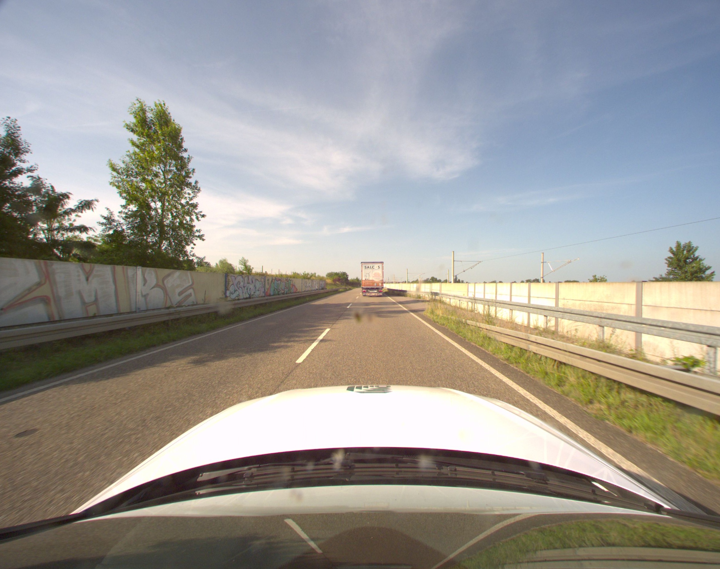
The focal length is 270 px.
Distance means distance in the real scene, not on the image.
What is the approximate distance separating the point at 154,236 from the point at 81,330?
11922 millimetres

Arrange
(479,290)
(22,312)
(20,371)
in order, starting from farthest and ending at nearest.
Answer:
1. (479,290)
2. (22,312)
3. (20,371)

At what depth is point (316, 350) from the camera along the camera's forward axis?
616 centimetres

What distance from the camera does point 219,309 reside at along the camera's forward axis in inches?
431

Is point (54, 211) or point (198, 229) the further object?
point (198, 229)

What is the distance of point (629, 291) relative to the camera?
40.0 feet

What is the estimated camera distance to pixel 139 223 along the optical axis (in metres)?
14.7

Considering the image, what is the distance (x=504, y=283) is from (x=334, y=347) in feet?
68.2

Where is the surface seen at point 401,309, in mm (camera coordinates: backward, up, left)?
(-15481, -1478, -2118)

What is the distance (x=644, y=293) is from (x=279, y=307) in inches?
697

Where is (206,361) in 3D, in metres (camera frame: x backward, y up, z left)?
(-5.37, -1.54, 3.16)

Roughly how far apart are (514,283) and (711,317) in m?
12.2

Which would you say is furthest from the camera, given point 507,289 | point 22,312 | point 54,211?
point 507,289

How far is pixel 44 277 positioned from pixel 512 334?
11.6m

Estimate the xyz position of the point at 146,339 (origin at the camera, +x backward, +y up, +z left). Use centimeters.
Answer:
(-687, -143, 558)

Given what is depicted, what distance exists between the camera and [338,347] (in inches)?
257

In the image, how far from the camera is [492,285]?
25078 mm

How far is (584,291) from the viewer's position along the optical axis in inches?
579

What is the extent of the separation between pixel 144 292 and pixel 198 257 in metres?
7.38

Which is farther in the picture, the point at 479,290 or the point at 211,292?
the point at 479,290

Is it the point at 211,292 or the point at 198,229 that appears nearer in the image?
the point at 211,292

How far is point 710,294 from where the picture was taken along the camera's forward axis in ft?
30.4

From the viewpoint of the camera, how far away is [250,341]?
7.29 metres
